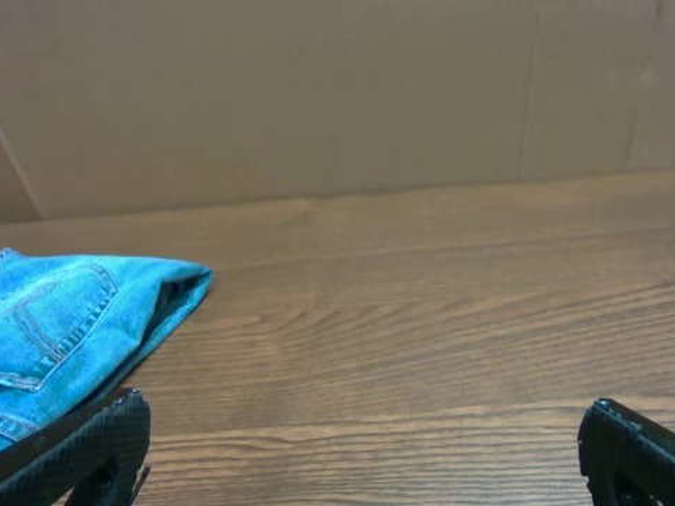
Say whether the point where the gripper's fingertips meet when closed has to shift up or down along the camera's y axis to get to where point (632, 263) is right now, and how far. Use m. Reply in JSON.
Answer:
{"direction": "up", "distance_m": 0.024}

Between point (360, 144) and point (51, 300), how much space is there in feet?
1.24

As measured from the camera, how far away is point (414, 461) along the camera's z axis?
26.6 cm

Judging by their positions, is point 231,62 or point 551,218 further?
point 231,62

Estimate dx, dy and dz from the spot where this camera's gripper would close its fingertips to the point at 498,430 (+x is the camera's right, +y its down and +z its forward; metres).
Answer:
(0.095, 0.077, 0.182)

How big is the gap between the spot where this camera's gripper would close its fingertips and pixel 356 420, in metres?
0.21

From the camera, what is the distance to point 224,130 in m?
0.58

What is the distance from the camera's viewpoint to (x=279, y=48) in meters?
0.53

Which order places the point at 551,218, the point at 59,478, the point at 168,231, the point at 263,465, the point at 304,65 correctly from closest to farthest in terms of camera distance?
1. the point at 59,478
2. the point at 263,465
3. the point at 551,218
4. the point at 304,65
5. the point at 168,231

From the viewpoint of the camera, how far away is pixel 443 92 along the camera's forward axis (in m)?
0.55

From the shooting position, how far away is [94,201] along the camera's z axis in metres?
0.64

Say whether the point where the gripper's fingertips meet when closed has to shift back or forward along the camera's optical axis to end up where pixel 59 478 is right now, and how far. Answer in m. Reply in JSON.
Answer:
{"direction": "back", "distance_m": 0.023}

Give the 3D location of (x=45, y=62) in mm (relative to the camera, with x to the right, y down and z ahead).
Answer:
(-337, -221, 549)

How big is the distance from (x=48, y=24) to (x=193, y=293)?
36.2cm

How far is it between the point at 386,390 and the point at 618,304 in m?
0.21

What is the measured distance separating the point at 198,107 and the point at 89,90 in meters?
0.13

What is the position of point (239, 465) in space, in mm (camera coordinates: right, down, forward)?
(-58, 129, 279)

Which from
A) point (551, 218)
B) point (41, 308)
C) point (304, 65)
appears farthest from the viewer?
point (304, 65)

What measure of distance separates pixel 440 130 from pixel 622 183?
0.24 meters

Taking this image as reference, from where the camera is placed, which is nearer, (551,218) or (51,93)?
(551,218)

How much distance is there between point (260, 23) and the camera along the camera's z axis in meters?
0.52

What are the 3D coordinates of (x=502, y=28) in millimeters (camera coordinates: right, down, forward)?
(190, -258, 511)

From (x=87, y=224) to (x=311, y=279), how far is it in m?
0.36

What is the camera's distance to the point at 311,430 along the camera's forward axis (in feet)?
0.97

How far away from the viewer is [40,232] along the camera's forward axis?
0.62 m

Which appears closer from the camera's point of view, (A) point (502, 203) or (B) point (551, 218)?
(B) point (551, 218)

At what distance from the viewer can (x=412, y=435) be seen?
0.924ft
